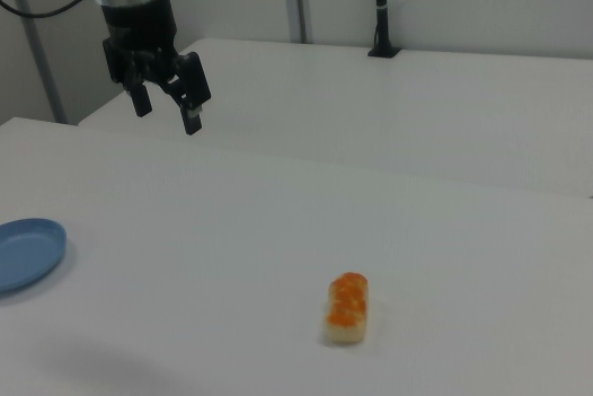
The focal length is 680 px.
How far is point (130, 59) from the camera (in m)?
0.803
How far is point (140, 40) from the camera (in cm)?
75.4
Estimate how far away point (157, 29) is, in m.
0.756
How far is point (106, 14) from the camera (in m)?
0.750
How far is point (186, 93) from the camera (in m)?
0.780
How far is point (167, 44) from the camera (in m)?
0.772
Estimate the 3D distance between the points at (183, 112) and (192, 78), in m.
0.053
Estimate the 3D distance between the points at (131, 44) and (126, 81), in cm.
9.6
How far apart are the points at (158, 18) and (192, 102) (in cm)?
9.9
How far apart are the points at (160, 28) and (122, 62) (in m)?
0.114
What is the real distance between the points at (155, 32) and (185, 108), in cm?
9.7
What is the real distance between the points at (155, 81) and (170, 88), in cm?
3.1
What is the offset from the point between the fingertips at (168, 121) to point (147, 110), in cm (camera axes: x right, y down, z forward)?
-3.2, -1.7, 2.4
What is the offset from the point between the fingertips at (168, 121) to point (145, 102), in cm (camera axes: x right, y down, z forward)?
-3.2, -2.7, 1.9
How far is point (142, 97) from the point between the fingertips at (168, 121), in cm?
4.9
